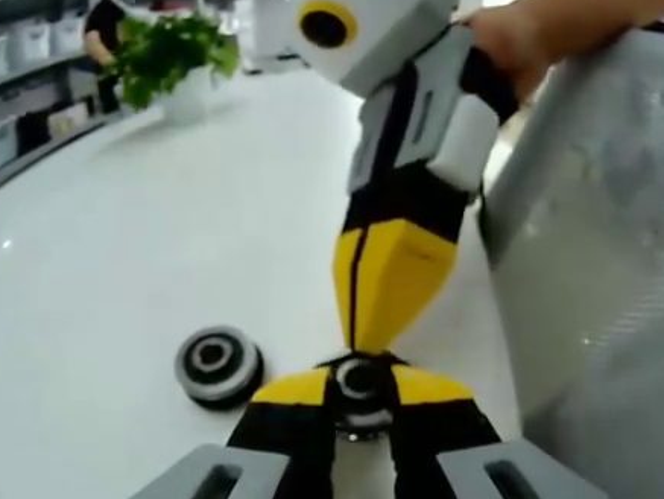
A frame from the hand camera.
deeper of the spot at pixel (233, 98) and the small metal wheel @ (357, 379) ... spot at pixel (233, 98)
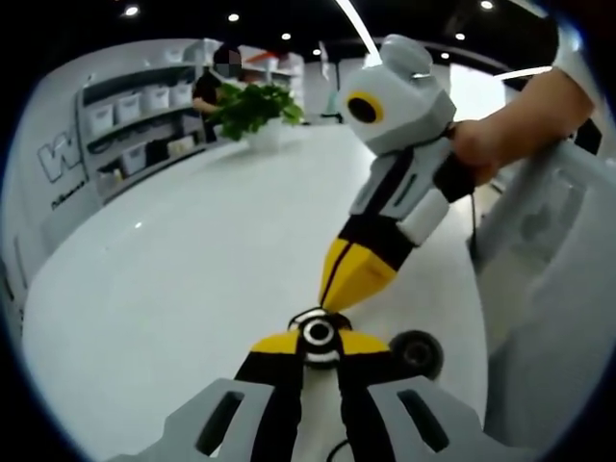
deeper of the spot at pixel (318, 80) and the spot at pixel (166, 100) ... spot at pixel (318, 80)
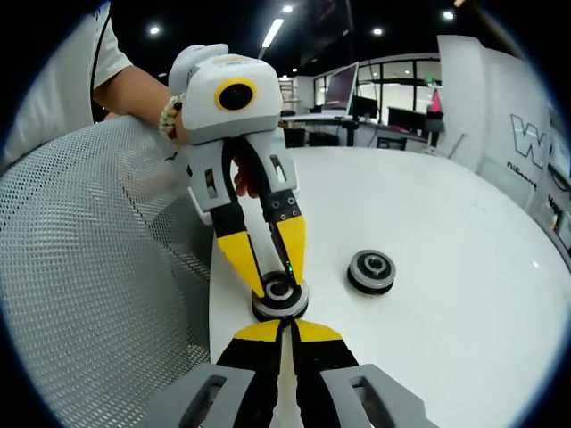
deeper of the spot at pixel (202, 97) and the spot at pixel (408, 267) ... spot at pixel (408, 267)
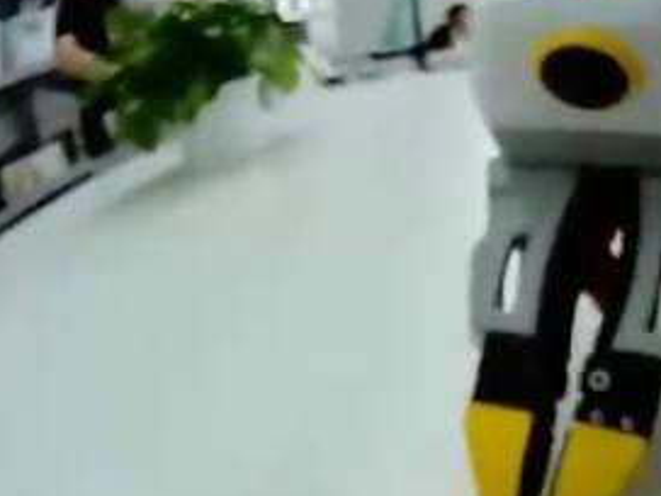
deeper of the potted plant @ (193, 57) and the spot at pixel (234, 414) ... potted plant @ (193, 57)
